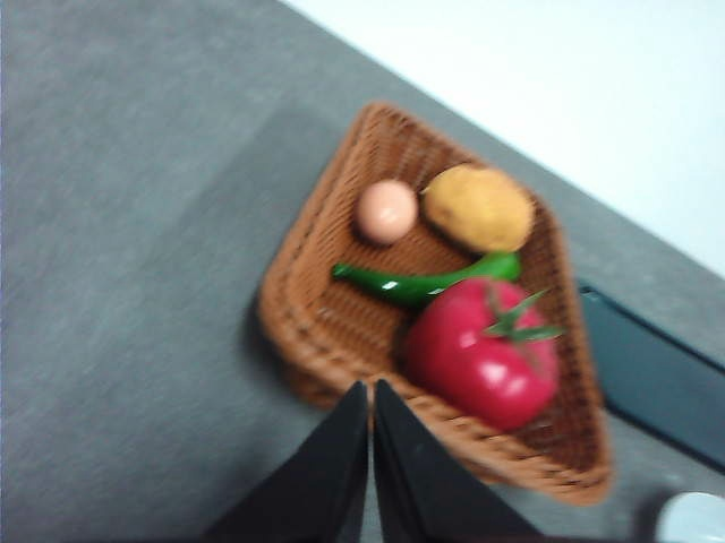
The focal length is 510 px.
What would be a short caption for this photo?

Woven basket of colourful produce on a grey surface

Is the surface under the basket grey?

Yes, it is grey.

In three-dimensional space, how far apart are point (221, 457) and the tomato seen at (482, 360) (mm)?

127 millimeters.

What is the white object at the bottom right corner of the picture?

It is a round white object, only partly in view.

